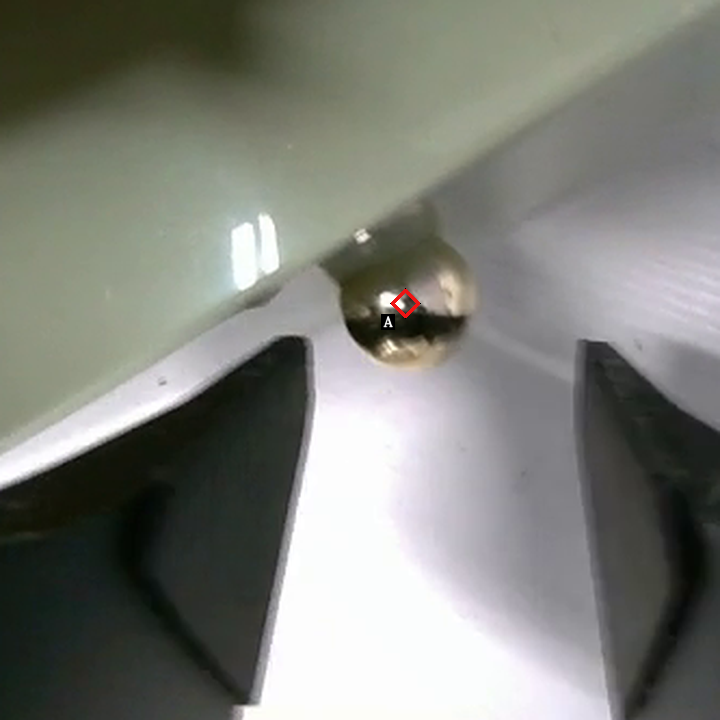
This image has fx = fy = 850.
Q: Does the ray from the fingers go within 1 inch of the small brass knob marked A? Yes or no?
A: yes
